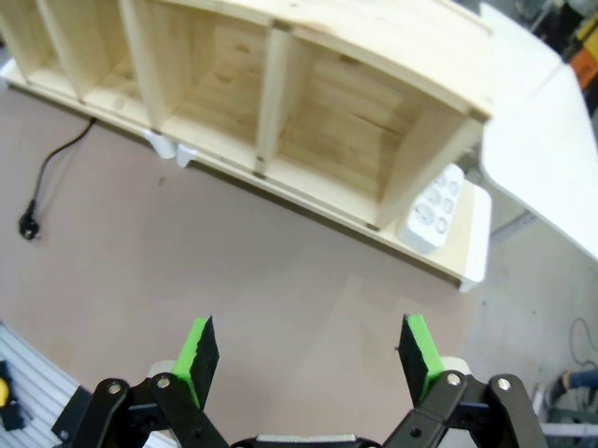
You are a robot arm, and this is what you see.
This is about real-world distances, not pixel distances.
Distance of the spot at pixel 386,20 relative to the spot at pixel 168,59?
305 mm
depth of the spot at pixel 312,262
535 mm
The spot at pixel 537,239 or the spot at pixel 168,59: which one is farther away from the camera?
The spot at pixel 537,239
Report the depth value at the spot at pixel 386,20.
280 mm
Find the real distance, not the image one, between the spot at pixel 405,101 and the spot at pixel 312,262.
299 mm
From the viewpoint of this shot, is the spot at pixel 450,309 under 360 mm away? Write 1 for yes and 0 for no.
0
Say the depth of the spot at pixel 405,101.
494 mm
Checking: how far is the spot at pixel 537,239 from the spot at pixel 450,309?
1850 mm
